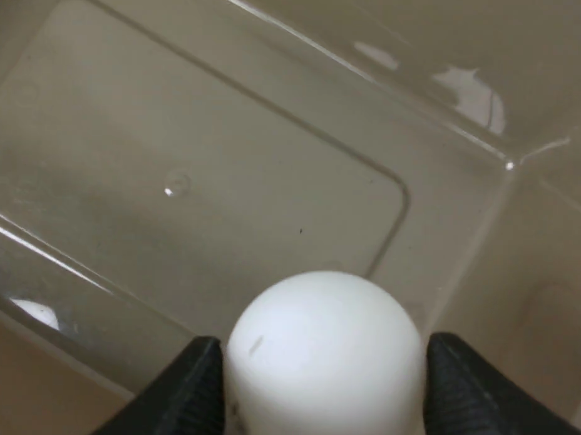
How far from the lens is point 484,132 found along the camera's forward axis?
0.244 metres

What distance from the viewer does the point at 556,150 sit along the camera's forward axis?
9.13 inches

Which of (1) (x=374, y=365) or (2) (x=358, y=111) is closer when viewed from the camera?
(1) (x=374, y=365)

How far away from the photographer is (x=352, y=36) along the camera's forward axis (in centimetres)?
24.8

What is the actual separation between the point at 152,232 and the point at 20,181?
0.190 feet

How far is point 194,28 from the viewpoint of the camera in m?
0.250

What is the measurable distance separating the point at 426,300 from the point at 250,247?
0.248 ft

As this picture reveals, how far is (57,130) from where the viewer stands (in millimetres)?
242

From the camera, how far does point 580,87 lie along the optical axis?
0.206 meters

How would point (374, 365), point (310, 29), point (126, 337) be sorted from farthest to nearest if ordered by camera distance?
1. point (310, 29)
2. point (126, 337)
3. point (374, 365)

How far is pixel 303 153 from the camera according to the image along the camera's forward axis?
0.241 m

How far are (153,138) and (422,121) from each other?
0.377ft

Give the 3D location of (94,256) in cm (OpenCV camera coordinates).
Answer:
(-8.0, 1.6, 23.3)

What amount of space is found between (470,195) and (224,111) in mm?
110

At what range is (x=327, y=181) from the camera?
0.239 meters

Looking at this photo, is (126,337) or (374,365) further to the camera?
(126,337)

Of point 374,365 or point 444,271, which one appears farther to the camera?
point 444,271

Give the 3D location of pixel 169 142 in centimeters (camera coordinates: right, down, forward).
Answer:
(-5.1, -3.2, 24.1)

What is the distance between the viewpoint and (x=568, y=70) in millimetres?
203

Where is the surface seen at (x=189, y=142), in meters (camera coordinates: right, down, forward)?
(-0.043, -0.032, 0.241)

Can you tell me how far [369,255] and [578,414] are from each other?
4.05 inches

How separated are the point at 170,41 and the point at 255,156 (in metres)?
0.063

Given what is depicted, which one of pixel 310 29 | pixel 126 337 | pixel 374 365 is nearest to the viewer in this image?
pixel 374 365
